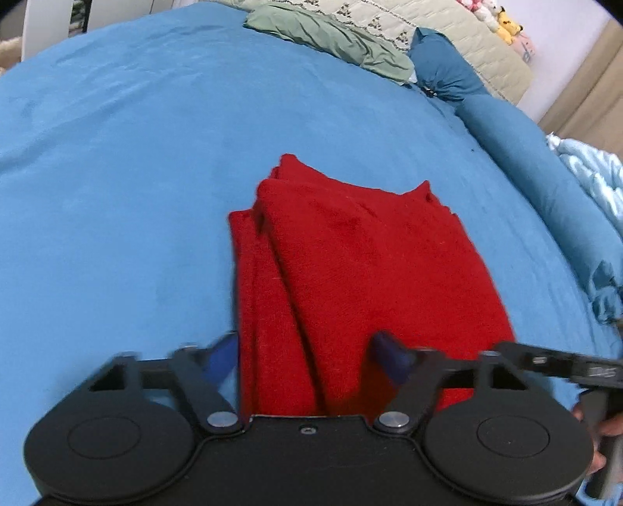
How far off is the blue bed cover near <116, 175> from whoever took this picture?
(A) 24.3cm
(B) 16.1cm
B
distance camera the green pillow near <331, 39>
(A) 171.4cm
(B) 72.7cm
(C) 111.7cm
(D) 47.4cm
B
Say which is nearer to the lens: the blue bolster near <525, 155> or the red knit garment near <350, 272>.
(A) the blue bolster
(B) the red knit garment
B
